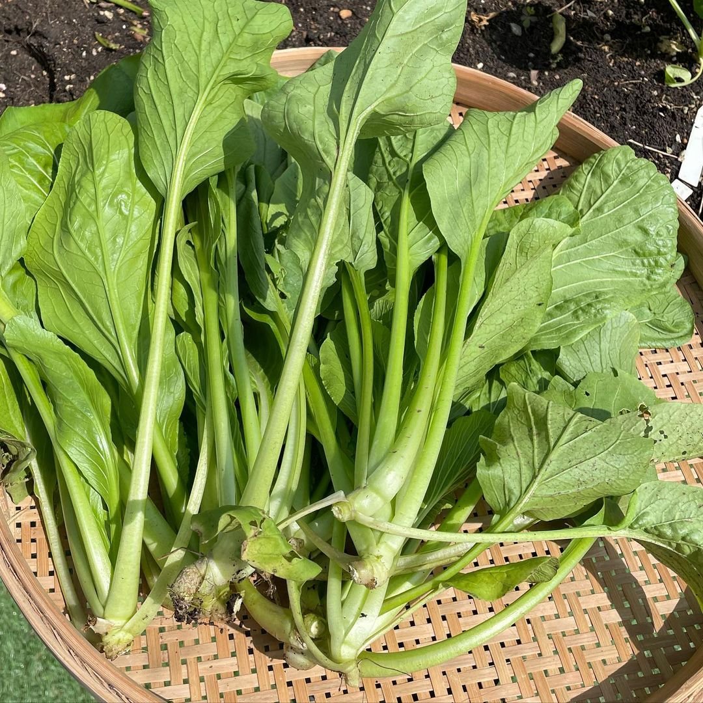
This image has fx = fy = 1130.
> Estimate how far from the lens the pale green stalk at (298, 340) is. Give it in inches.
22.8 inches
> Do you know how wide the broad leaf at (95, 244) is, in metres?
0.068 metres
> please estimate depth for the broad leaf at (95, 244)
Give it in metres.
0.619 metres
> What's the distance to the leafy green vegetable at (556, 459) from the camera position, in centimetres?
58.0 centimetres
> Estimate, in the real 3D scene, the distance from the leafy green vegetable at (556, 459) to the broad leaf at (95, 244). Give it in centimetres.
27.4 centimetres
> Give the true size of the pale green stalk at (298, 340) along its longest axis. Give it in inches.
7.6 inches
